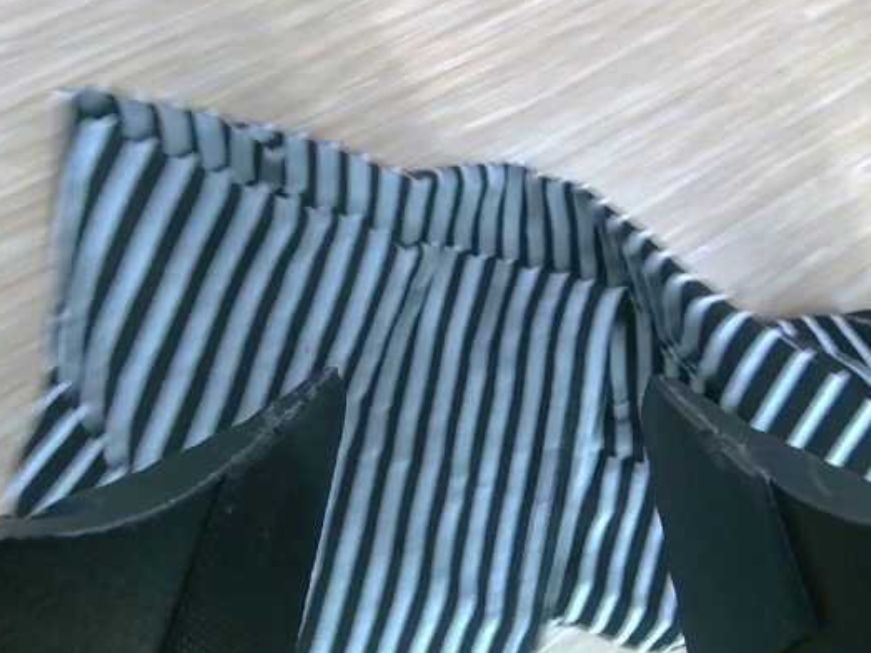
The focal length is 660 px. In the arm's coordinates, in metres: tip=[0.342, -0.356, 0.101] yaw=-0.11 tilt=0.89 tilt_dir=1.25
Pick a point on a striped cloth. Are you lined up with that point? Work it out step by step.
Striped cloth: pixel (495, 315)
Going straight down, the gripper lands at: (442, 354)
Offset right in the image ≈ 0.020 m
Offset up in the image ≈ 0.013 m
Image right, in the arm's axes = (cos(yaw), sin(yaw)) = (cos(-0.11), sin(-0.11)) = (0.994, -0.110)
Image up, in the arm's axes = (-sin(yaw), cos(yaw)) = (0.110, 0.994)
Move = offset right * image right + offset up * image up = 0.020 * (0.994, -0.110) + 0.013 * (0.110, 0.994) = (0.021, 0.011) m
New position = tip + move = (0.342, -0.356) + (0.021, 0.011) = (0.363, -0.345) m
Length of the move = sqrt(0.021^2 + 0.011^2) = 0.024 m
Lined up (within 0.02 m)? 0.024 >= 0.02, so no
